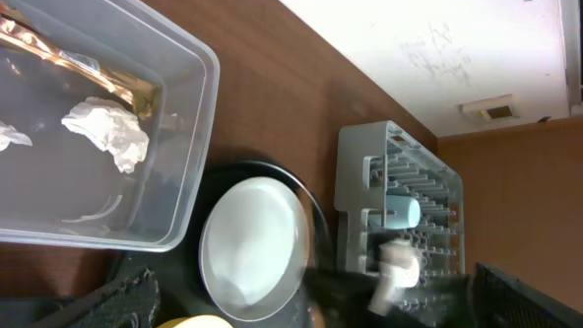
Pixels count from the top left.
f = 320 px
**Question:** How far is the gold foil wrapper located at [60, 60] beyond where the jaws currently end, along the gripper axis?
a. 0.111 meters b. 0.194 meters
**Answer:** b. 0.194 meters

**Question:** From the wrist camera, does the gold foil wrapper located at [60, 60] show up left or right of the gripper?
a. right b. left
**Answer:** b. left

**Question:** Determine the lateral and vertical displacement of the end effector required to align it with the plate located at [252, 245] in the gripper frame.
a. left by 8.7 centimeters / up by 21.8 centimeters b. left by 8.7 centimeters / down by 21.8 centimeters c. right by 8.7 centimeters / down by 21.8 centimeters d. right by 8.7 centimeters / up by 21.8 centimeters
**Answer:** b. left by 8.7 centimeters / down by 21.8 centimeters

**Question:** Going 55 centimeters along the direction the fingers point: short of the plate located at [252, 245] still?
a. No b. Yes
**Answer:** a. No

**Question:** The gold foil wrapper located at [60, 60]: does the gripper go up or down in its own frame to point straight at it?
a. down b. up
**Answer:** b. up

